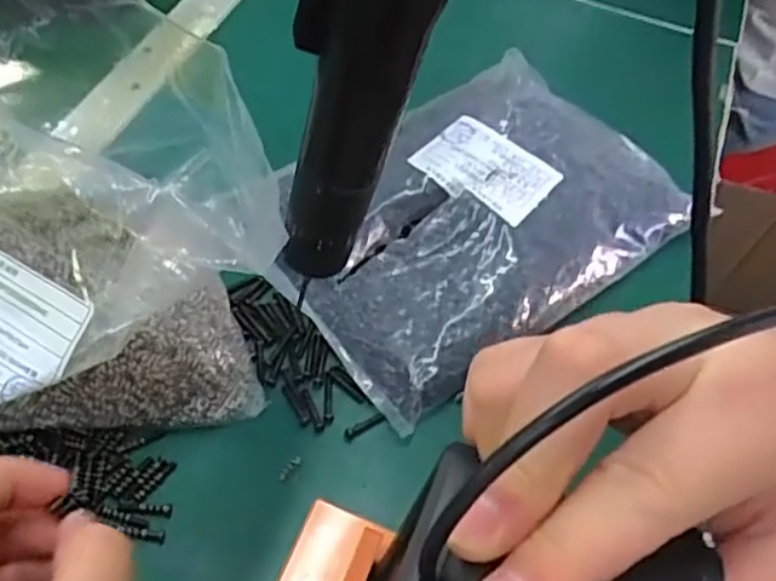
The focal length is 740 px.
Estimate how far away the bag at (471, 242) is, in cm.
46.5
